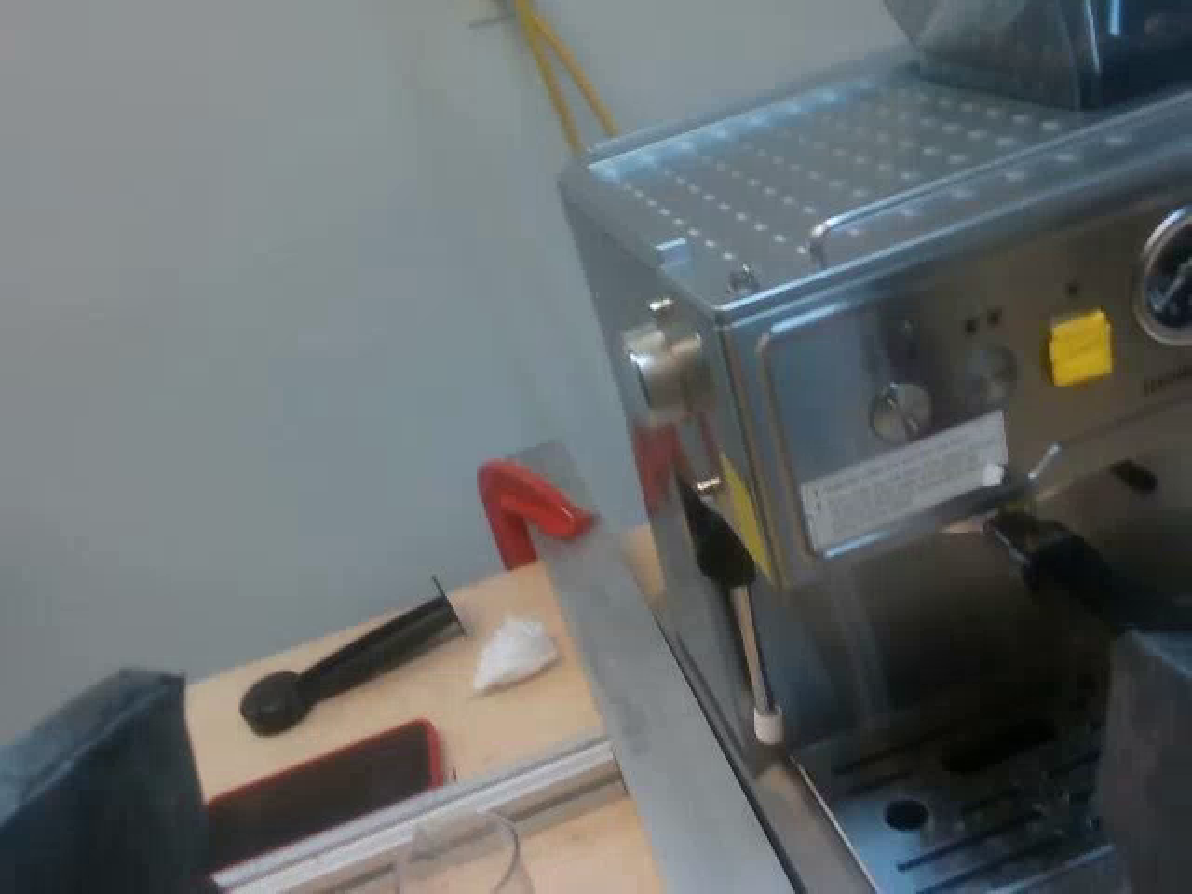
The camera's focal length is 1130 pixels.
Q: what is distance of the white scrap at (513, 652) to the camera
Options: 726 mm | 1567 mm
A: 726 mm
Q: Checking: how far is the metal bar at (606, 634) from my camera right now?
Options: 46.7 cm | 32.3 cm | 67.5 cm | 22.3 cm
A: 67.5 cm
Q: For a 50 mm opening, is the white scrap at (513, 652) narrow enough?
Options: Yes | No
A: Yes
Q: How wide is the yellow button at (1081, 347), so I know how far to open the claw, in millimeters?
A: 21 mm.
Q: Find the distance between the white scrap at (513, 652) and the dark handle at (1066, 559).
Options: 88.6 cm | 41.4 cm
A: 41.4 cm
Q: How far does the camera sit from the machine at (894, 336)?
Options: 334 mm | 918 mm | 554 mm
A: 334 mm
